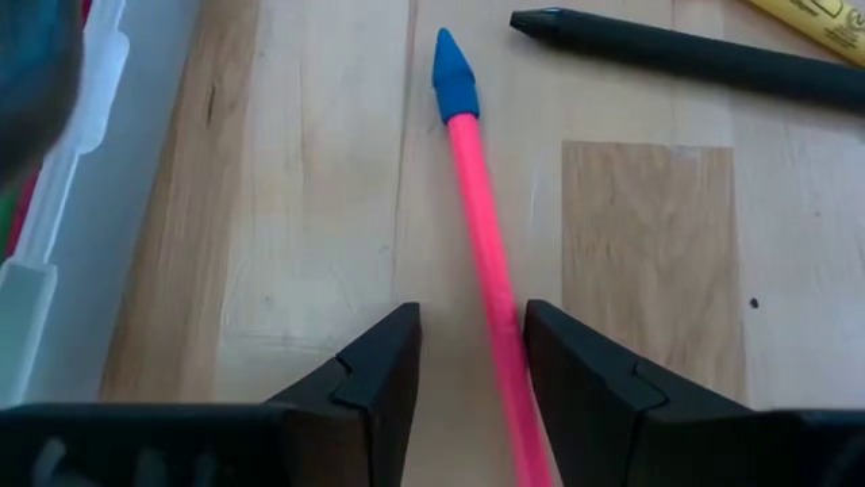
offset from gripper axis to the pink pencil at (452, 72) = 0.006 metres to the left; 0.059 metres up.
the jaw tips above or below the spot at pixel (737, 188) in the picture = Below.
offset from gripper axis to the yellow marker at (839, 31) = 0.087 metres to the right; 0.068 metres up.
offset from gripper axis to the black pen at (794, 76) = 0.074 metres to the right; 0.058 metres up.
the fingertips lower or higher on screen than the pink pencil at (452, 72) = Lower.
